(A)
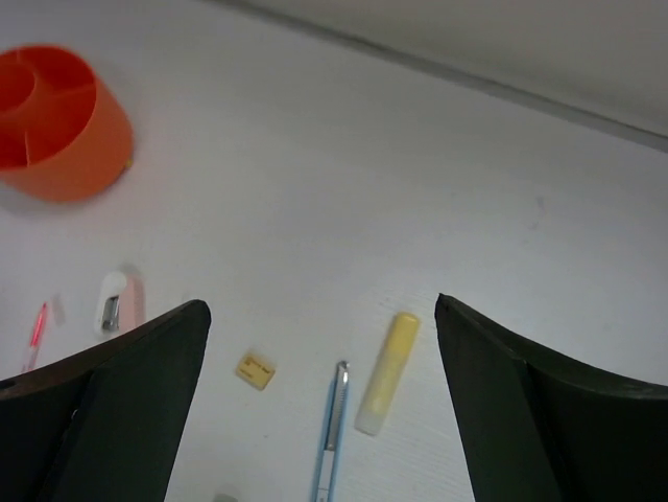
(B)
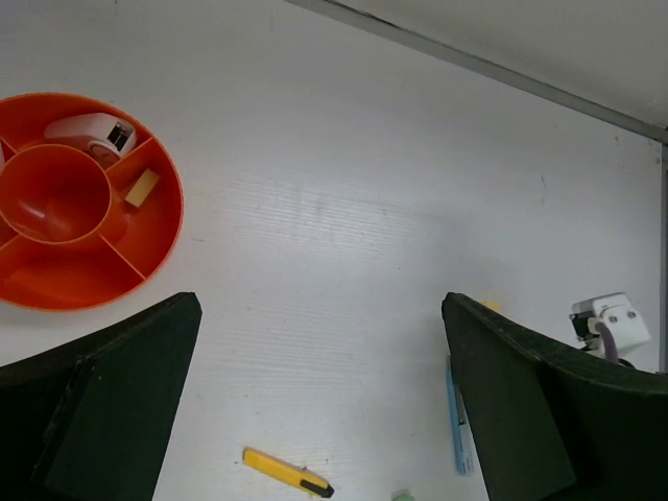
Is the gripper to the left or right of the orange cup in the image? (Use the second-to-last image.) right
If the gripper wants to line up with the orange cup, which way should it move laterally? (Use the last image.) left
